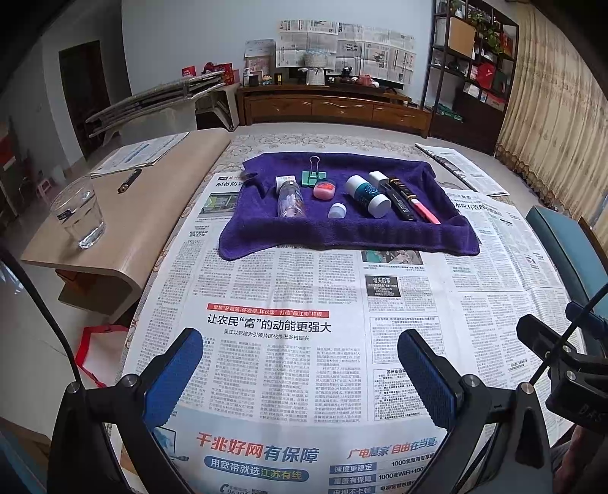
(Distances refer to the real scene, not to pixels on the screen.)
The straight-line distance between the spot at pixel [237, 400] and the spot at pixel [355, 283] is 18 cm.
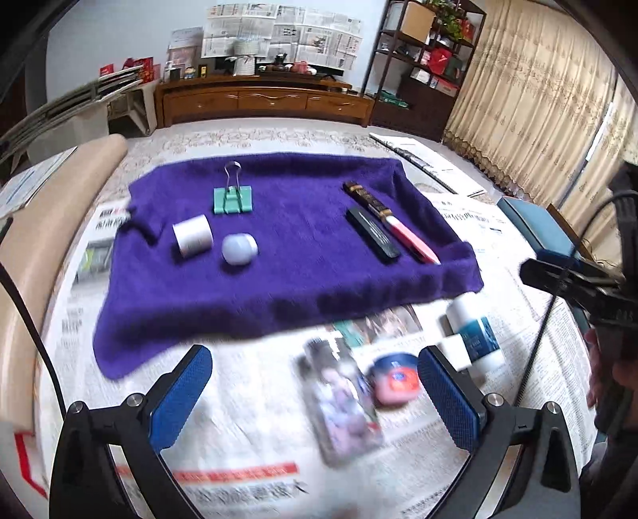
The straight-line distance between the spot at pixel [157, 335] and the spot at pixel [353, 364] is 14 cm.
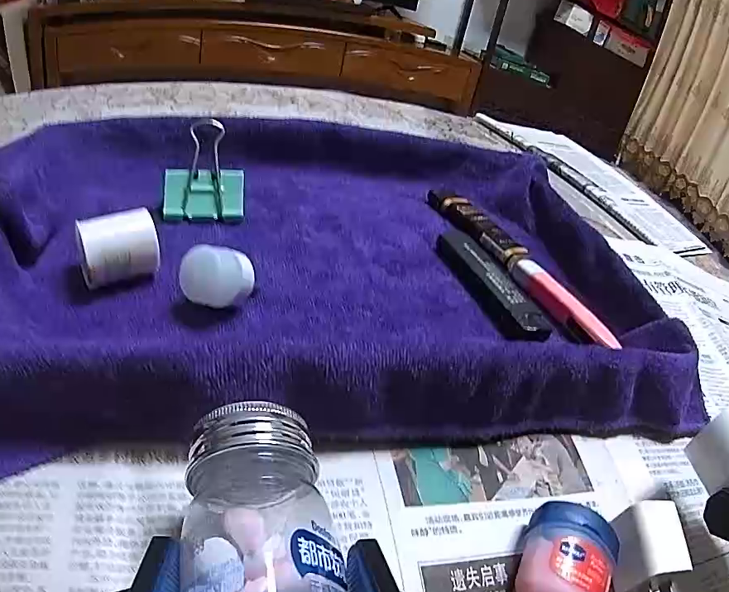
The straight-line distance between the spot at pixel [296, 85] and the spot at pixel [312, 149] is 184 cm.
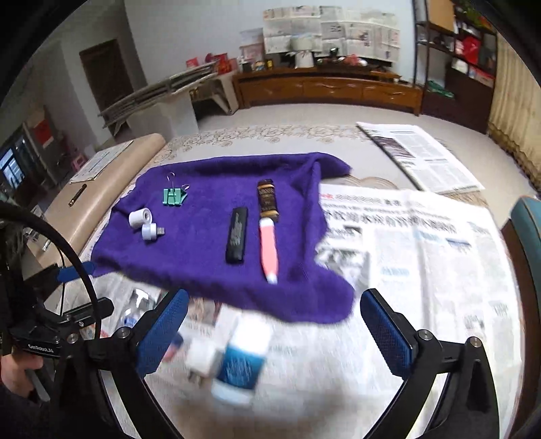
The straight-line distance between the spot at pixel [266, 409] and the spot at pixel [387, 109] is 220 cm.
